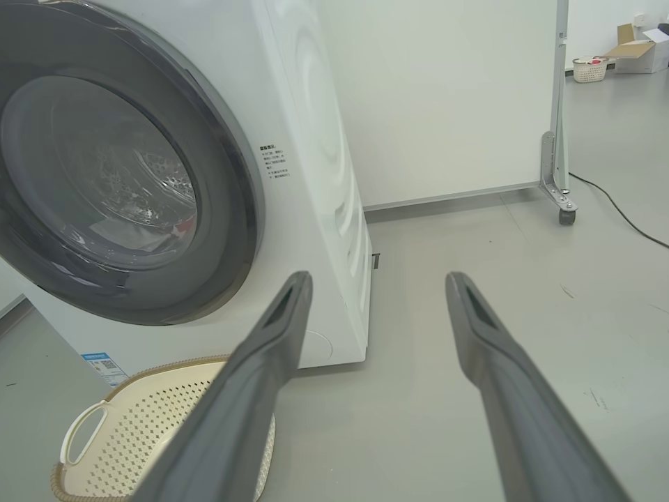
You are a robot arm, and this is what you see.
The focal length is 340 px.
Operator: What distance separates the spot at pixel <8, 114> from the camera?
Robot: 46.9 centimeters
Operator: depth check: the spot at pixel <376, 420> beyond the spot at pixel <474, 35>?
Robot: no
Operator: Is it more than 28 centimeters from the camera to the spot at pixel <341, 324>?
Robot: yes
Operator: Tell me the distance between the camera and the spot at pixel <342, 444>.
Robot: 53.2 centimeters
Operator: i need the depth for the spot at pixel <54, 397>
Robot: 81.9 centimeters
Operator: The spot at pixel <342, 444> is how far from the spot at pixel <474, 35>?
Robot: 94.9 centimeters
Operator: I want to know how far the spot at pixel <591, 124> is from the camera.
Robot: 154.5 centimeters
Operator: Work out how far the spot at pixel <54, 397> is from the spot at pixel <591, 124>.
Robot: 224.2 centimeters
